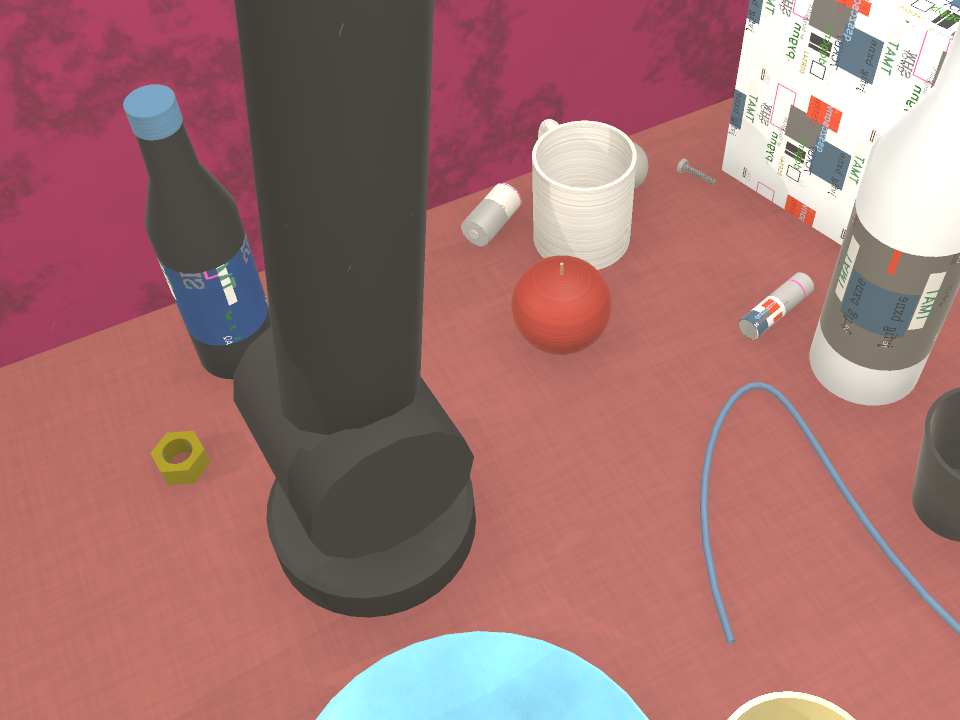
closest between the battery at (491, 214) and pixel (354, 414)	pixel (354, 414)
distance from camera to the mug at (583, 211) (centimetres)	79.1
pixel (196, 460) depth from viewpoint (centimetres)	73.3
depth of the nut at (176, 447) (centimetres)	75.1
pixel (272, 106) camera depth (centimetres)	42.1
